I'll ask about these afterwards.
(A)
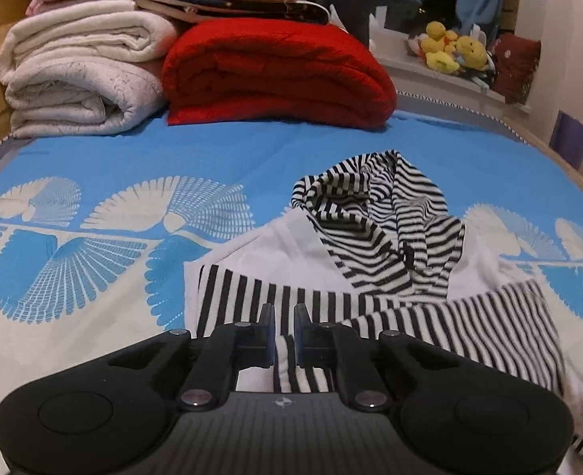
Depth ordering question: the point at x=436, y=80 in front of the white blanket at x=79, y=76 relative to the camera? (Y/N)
N
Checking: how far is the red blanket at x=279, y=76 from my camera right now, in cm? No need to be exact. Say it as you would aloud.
fifty-eight centimetres
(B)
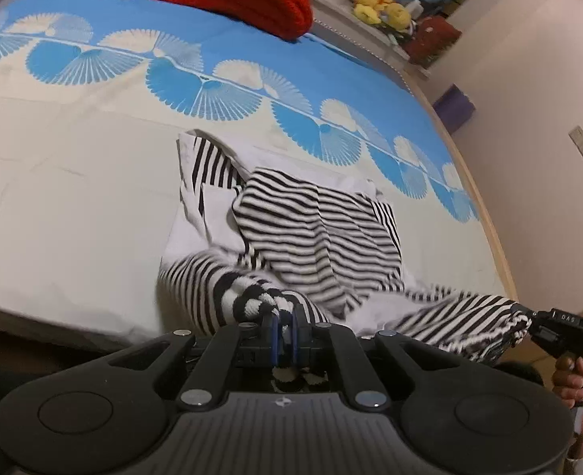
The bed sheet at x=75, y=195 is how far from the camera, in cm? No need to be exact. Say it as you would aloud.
thirty-two centimetres
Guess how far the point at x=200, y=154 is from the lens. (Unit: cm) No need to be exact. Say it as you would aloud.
forty-five centimetres
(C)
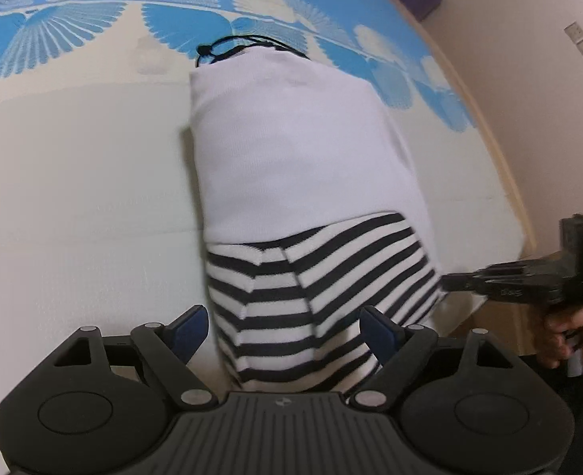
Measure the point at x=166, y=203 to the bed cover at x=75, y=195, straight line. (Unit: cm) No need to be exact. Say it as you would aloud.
seven centimetres
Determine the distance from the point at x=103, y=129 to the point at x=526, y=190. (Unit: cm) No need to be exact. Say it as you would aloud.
one hundred thirty-two centimetres
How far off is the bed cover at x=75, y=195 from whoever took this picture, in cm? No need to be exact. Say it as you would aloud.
seventeen centimetres
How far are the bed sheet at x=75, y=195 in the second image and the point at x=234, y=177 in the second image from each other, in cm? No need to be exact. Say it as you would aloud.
twenty-five centimetres
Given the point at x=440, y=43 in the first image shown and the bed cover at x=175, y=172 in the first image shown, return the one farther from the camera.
the point at x=440, y=43 in the first image shown
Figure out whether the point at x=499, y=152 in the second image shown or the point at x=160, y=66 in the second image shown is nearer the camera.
the point at x=160, y=66 in the second image shown
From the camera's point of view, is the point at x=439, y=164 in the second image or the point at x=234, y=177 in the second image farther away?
the point at x=439, y=164 in the second image
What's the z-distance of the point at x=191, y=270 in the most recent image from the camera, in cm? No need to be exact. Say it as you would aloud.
twenty centimetres
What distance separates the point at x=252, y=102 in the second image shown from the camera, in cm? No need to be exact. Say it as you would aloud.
sixty-one centimetres
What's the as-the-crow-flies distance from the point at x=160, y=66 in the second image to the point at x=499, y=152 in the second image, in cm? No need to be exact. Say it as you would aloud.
one hundred sixty-four centimetres
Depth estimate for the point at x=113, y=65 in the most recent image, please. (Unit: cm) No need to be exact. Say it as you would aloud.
twenty-two centimetres
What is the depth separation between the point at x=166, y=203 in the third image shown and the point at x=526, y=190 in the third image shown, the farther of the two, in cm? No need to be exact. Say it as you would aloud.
seventy-one centimetres
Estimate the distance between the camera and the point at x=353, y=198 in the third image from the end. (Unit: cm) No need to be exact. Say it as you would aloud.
forty-three centimetres
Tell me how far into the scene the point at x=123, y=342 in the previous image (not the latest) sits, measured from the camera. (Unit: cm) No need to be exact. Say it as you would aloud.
twenty-eight centimetres
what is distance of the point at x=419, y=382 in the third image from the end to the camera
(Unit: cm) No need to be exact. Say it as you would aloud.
six centimetres
